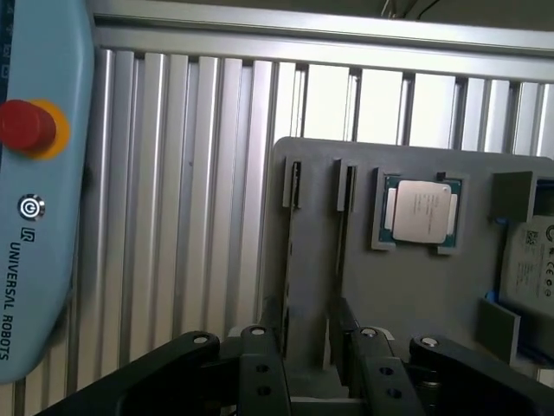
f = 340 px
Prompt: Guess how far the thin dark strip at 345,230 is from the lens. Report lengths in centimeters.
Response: 23.6 centimeters

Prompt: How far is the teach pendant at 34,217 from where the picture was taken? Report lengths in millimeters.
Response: 217 millimeters

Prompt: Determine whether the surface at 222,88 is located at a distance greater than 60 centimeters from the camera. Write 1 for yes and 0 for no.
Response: 0

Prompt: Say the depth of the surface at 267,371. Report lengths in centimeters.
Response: 8.5 centimeters

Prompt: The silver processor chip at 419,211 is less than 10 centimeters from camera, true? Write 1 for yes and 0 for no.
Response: 0

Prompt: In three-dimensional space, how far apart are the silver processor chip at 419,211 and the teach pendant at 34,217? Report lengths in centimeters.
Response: 25.6 centimeters

